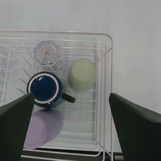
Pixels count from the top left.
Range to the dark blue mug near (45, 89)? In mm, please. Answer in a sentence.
From the viewpoint of this photo, the dark blue mug near (45, 89) is 302 millimeters away.
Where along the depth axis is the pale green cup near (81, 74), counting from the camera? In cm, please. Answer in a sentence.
The pale green cup near (81, 74) has a depth from the camera of 28.4 centimeters.
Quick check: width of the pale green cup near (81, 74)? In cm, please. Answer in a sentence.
To grasp the pale green cup near (81, 74), the gripper must open about 6.8 centimeters.
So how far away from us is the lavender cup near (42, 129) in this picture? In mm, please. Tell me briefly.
The lavender cup near (42, 129) sits 239 millimeters from the camera.
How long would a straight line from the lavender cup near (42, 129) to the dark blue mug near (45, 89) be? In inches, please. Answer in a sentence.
The direct distance between the lavender cup near (42, 129) and the dark blue mug near (45, 89) works out to 3.7 inches.
